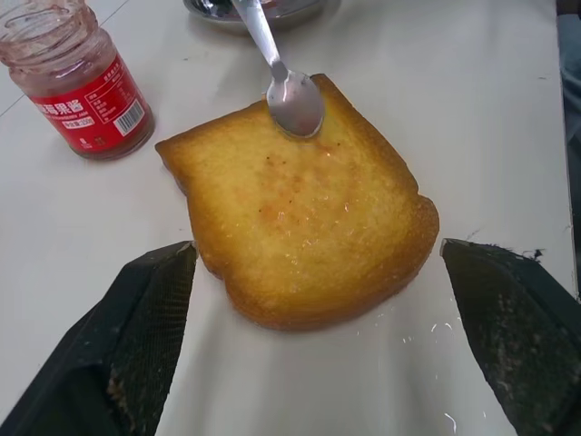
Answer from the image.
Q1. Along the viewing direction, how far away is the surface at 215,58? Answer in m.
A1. 0.285 m

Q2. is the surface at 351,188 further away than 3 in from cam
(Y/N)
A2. Y

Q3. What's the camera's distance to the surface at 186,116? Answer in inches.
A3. 9.8 in

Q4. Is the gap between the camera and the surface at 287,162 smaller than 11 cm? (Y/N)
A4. N

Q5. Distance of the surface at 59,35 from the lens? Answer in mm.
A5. 180 mm

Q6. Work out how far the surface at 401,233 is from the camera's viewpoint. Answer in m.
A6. 0.146 m

